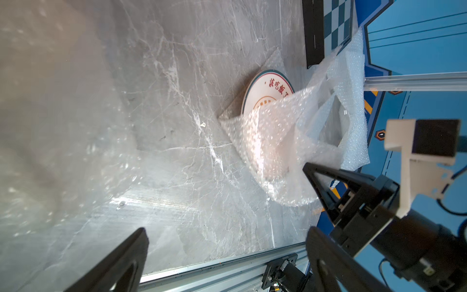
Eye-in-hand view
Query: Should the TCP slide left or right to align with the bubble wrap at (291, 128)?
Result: Right
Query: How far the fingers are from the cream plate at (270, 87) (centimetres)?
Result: 23.3 cm
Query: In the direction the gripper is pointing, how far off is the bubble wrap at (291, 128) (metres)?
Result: 0.148 m
